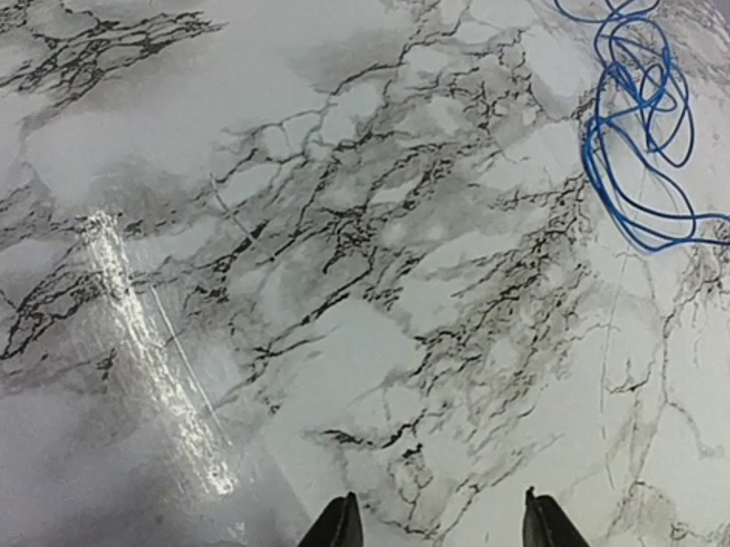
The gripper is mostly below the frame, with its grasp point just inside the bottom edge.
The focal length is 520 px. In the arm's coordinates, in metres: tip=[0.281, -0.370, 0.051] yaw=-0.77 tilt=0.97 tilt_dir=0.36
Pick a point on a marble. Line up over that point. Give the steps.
Marble: at (279, 251)
Where the gripper would land: (359, 506)
Error right in the picture ~ -0.027 m
Error up in the picture ~ 0.068 m
Picture right, in the arm's axes = (cos(yaw), sin(yaw)) = (cos(-0.77), sin(-0.77)) = (0.718, -0.696)
Picture up, in the arm's axes = (-sin(yaw), cos(yaw)) = (0.696, 0.718)
Move = error right * picture right + error up * picture up = -0.027 * (0.718, -0.696) + 0.068 * (0.696, 0.718) = (0.028, 0.068) m
New position = tip + move = (0.281, -0.370) + (0.028, 0.068) = (0.309, -0.302) m
Distance to move = sqrt(0.028**2 + 0.068**2) = 0.074 m
Lined up to begin with (within 0.02 m)? 0.074 >= 0.02, so no
